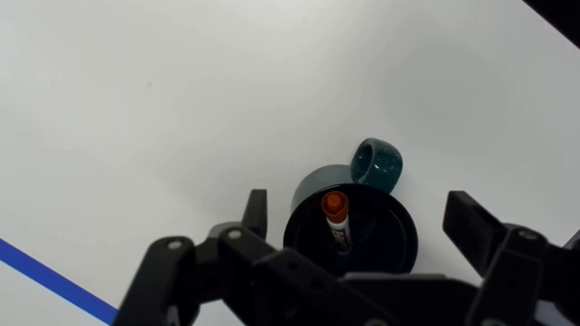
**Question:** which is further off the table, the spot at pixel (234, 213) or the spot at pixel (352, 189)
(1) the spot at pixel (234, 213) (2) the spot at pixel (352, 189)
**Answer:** 2

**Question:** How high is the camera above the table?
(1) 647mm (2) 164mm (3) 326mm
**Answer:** 3

